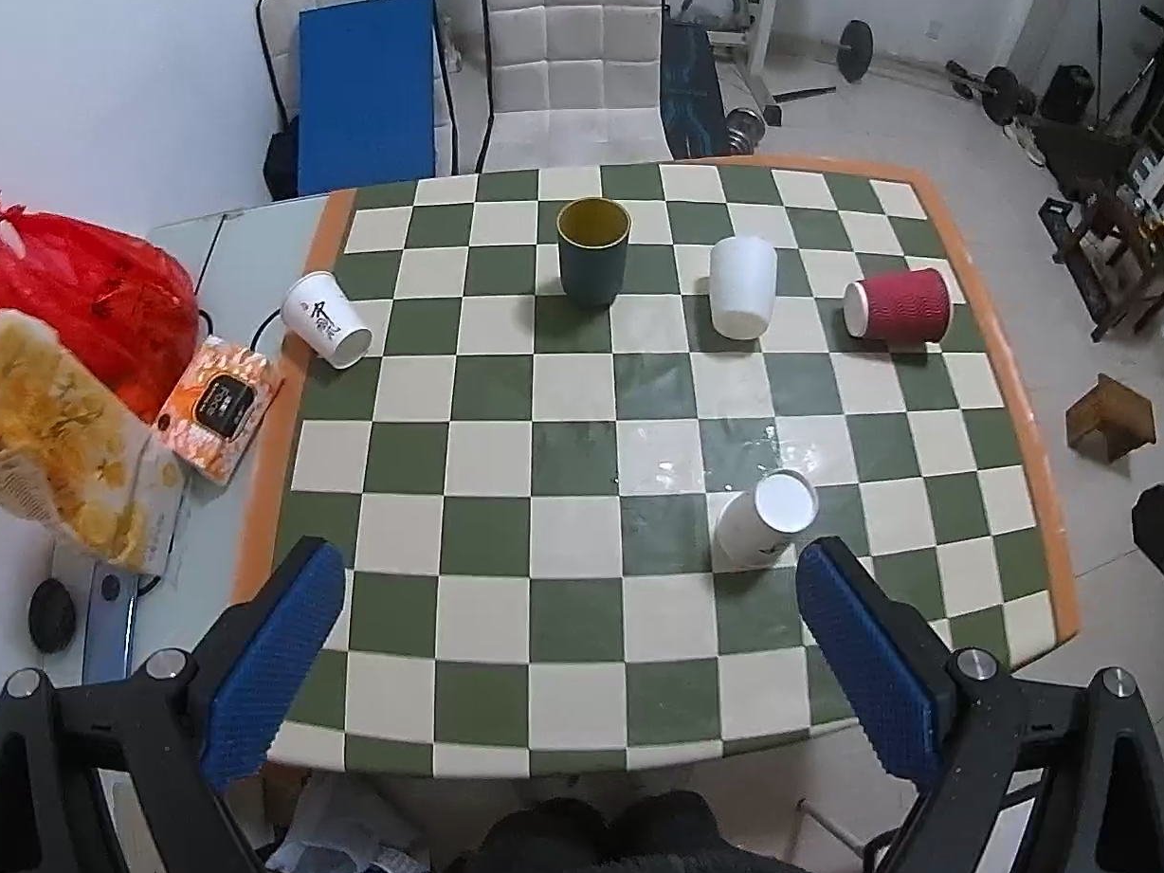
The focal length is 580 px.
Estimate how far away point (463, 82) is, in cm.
208.8
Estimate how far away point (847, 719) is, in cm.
39.8
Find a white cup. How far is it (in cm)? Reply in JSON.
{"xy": [318, 310], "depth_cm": 54.7}
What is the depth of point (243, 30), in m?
0.926
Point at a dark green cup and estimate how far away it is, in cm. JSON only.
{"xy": [591, 225], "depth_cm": 56.8}
